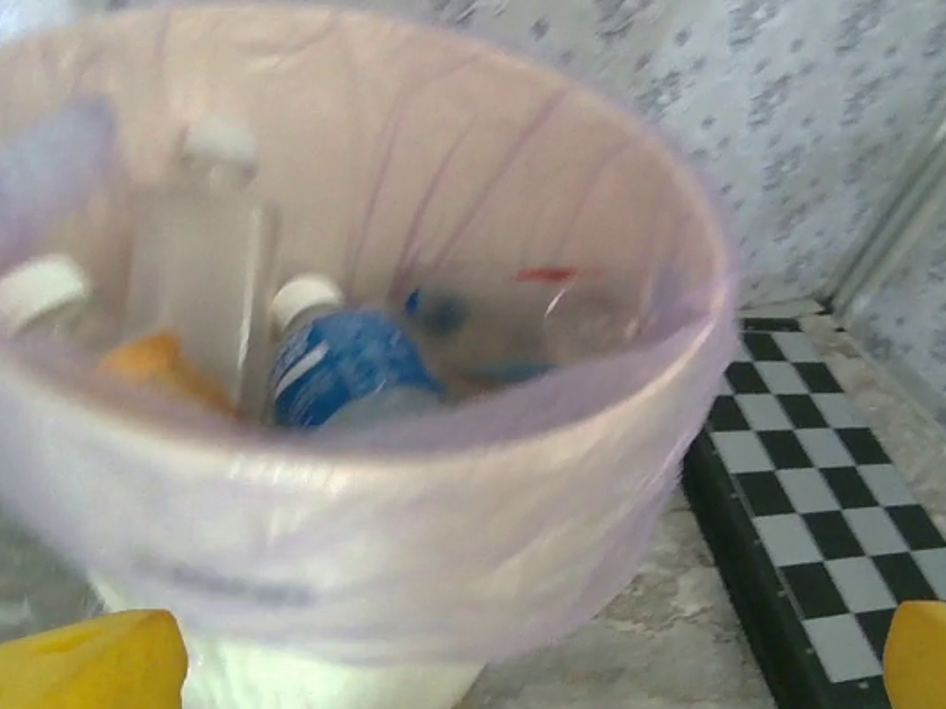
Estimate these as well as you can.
| the blue-labelled bottle at [352, 368] distance along gripper axis | 17.0cm |
| sideways move to the translucent pink bag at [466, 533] | left by 1.6cm |
| fingertip-to-blue-labelled bottle at [352, 368] lateral offset | left by 6.6cm |
| forward distance from the jaw tips along the approach axis to the translucent pink bag | 7.6cm |
